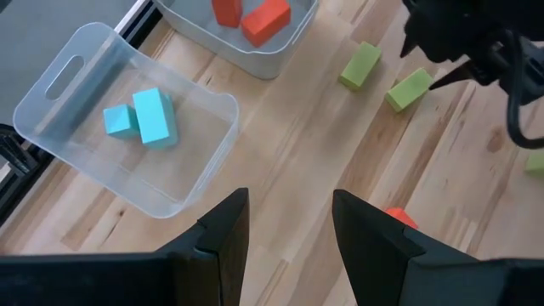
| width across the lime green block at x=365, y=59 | 1.1 in |
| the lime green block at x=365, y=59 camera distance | 13.9 in |
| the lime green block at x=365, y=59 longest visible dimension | 2.5 in |
